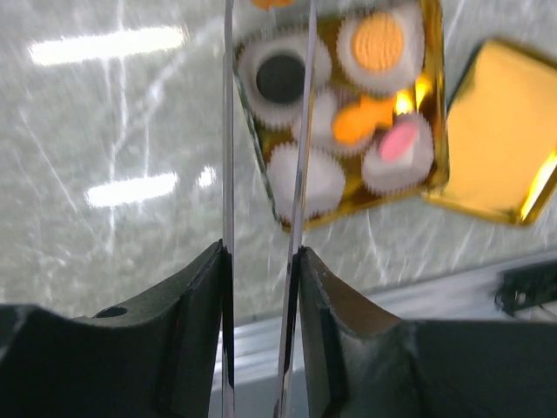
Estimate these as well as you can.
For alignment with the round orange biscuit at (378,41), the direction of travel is right.
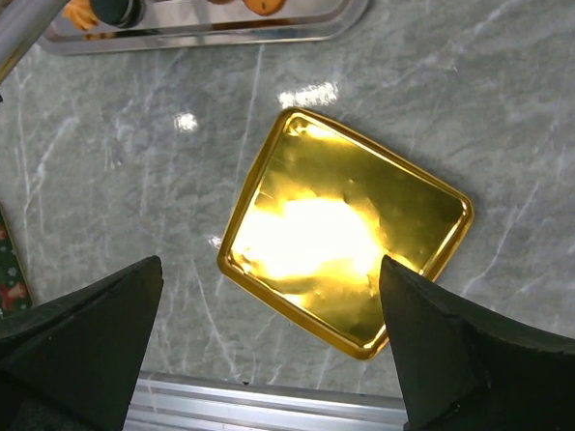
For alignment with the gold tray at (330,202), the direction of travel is right.
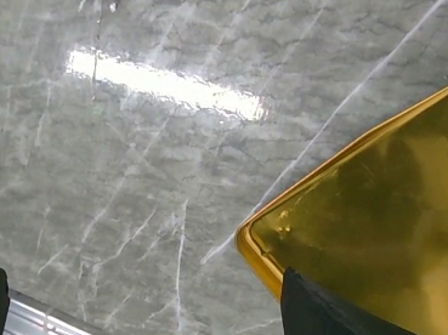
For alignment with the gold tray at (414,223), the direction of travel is right.
